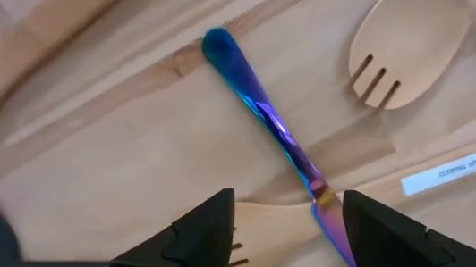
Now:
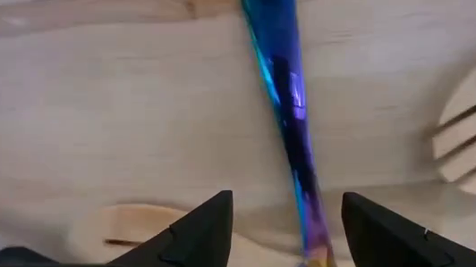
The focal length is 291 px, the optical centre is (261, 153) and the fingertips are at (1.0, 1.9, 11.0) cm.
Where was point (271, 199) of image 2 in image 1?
[273, 171]
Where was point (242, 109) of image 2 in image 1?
[231, 119]
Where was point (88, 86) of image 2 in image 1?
[129, 145]
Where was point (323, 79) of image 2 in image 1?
[273, 79]
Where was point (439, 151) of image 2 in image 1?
[360, 92]
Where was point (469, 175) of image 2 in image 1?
[387, 99]
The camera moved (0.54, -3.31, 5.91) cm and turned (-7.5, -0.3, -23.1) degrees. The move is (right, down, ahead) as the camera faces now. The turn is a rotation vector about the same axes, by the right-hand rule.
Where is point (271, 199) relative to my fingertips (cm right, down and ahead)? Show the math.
In image 1: (273, 171)
Lens distortion: small
With the camera's turn undone = (273, 171) rotated by (7.5, 0.3, 23.1) degrees = (274, 137)
Disparity in y = 137 - 199 = -62 px
Pixels from centre = 137 - 153 = -16 px
Depth = (focal length * move down - pixels from centre * move ahead) / disparity = (291 * (-3.31) - (-16) * 5.91) / (-62) = (-963.21 - (-94.56)) / (-62) = -868.65 / (-62) = 14.0 cm
Right of the camera = (x - centre x) * depth / focal length = (271 - 261) * 14.0 / 291 = 0.5 cm
Down from the camera = (y - centre y) * depth / focal length = (199 - 153) * 14.0 / 291 = 2.2 cm
Offset = (right, down, depth) - fingertips = (0.5, 2.2, 14.0) - (1.0, 1.9, 11.0) = (-0.5, 0.3, 3.0) cm
Between the fingers? no
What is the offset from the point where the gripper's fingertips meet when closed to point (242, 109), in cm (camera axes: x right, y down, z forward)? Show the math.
In image 1: (231, 119)
Lens distortion: small
With the camera's turn undone = (231, 119) rotated by (7.5, 0.3, 23.1) degrees = (256, 72)
Disparity in y = 72 - 109 = -37 px
Pixels from centre = 72 - 153 = -81 px
Depth = (focal length * move down - pixels from centre * move ahead) / disparity = (291 * (-3.31) - (-81) * 5.91) / (-37) = (-963.21 - (-478.71)) / (-37) = -484.5 / (-37) = 13.1 cm
Right of the camera = (x - centre x) * depth / focal length = (242 - 261) * 13.1 / 291 = -0.9 cm
Down from the camera = (y - centre y) * depth / focal length = (109 - 153) * 13.1 / 291 = -2.0 cm
Offset = (right, down, depth) - fingertips = (-0.9, -2.0, 13.1) - (1.0, 1.9, 11.0) = (-1.9, -3.9, 2.1) cm
Between the fingers? no
